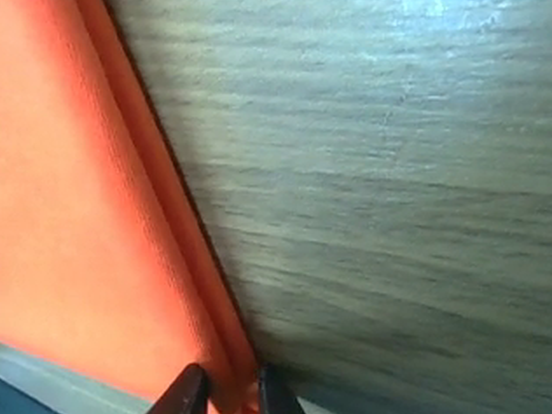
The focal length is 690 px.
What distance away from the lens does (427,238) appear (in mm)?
96

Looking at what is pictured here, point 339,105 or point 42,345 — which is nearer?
point 339,105

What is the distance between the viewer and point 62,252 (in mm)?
153

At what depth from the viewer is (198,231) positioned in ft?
0.42

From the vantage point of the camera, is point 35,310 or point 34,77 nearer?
point 34,77

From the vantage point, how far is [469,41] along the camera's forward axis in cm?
7.6

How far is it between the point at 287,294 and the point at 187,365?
33mm

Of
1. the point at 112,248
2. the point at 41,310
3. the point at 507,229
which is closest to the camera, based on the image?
the point at 507,229

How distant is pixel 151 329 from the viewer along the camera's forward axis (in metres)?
0.15

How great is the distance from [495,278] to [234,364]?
0.222 feet

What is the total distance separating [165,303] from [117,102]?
4.2 centimetres

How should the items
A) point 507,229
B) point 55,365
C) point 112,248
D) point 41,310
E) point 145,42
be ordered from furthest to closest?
point 55,365 > point 41,310 > point 112,248 > point 145,42 > point 507,229

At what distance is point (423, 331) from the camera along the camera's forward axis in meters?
0.11

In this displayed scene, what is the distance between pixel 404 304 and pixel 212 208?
0.04 meters

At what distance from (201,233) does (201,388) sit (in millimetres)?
30

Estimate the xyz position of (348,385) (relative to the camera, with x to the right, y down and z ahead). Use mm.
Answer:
(14, 35, 131)

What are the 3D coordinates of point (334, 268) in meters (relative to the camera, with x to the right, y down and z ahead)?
(0.010, 0.010, 0.113)

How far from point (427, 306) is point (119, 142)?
5.7 cm

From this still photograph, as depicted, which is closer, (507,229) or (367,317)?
(507,229)

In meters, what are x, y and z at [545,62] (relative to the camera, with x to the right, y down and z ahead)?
(0.027, -0.015, 0.072)

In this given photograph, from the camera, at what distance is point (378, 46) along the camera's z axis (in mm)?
84

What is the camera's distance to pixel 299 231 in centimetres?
11.4

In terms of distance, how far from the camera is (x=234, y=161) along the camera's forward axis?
11.4cm
